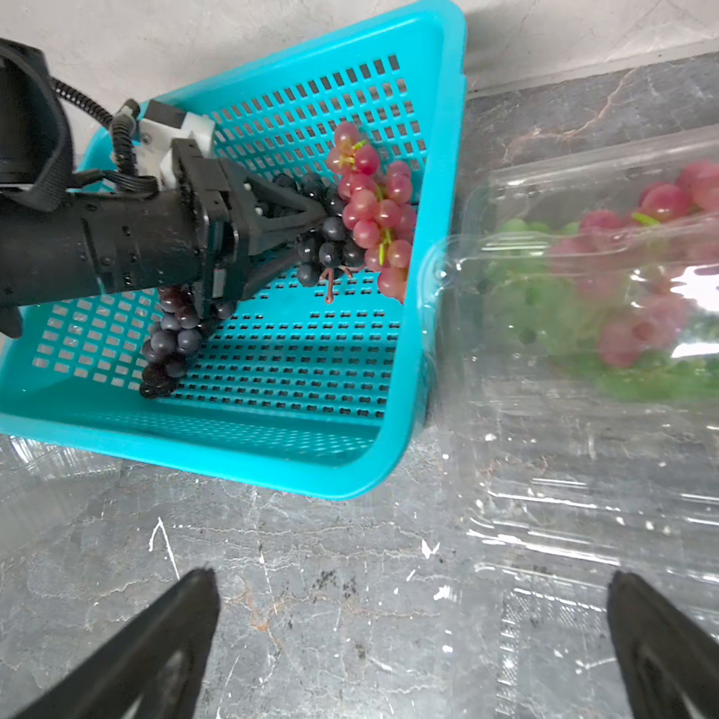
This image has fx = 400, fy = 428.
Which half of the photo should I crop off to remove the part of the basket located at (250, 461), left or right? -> Left
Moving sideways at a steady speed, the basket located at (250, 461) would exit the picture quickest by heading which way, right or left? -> Left
